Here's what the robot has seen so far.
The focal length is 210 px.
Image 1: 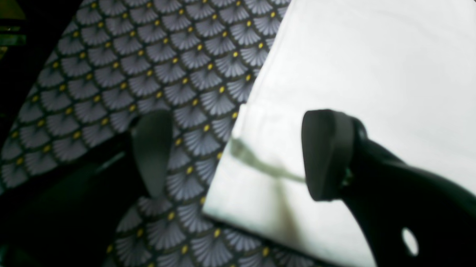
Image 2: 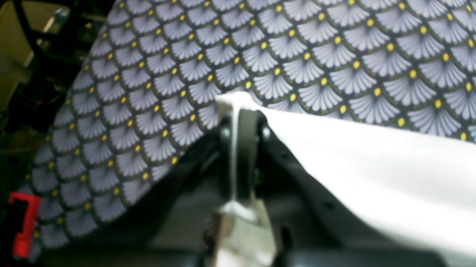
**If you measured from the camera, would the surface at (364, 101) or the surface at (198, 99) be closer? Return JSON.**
{"estimate": "surface at (364, 101)"}

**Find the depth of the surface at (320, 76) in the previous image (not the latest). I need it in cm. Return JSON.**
{"estimate_cm": 19.6}

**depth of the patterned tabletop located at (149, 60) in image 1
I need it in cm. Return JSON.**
{"estimate_cm": 22.1}

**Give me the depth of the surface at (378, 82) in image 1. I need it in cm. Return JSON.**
{"estimate_cm": 18.9}

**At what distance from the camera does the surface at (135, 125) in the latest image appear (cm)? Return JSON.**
{"estimate_cm": 19.9}

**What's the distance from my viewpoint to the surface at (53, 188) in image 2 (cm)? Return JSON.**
{"estimate_cm": 19.8}

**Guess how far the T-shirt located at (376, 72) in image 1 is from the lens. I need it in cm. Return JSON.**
{"estimate_cm": 19.2}

